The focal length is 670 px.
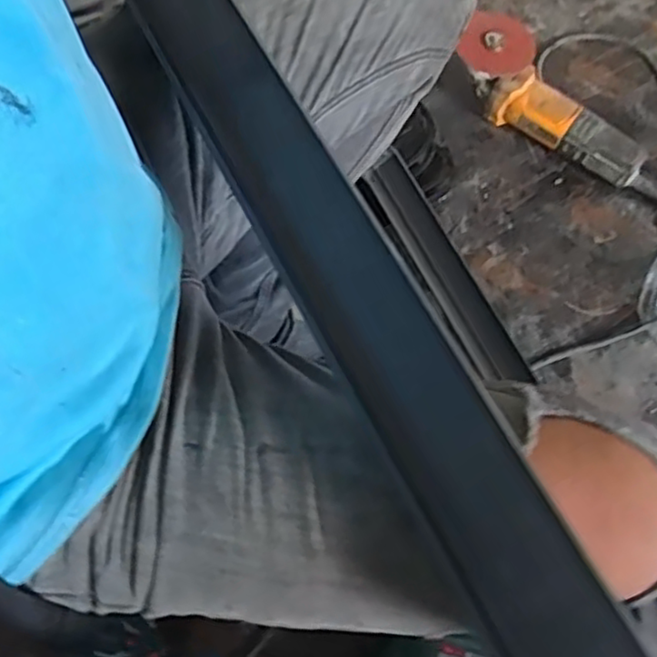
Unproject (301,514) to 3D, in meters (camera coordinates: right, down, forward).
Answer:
(-0.015, 0.095, 0.331)

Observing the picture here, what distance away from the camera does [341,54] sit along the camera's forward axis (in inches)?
18.70

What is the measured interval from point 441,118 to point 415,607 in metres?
0.771

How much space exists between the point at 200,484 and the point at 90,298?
0.110m

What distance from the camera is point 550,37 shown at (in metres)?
1.078

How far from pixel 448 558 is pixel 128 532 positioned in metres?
0.173

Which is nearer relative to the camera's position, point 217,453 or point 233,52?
point 217,453

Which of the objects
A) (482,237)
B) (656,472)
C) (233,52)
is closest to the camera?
(656,472)

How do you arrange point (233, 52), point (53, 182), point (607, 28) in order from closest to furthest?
point (53, 182) < point (233, 52) < point (607, 28)

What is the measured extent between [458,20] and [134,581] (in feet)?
1.404

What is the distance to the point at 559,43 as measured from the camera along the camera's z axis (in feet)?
3.500

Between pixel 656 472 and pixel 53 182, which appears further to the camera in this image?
pixel 656 472

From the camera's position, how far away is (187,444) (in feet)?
1.159

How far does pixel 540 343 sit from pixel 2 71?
0.689 m

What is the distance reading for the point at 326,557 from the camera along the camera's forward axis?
1.076 feet

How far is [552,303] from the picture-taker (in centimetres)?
83.7

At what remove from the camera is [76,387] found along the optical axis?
1.060 feet

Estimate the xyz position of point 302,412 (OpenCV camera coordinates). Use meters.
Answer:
(-0.016, 0.047, 0.361)

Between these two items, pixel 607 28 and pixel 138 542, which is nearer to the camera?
pixel 138 542

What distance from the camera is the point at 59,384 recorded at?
0.313 meters

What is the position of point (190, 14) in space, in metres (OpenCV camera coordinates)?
(-0.083, -0.181, 0.411)

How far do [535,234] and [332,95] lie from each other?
1.596ft

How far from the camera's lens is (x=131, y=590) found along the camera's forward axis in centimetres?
35.6
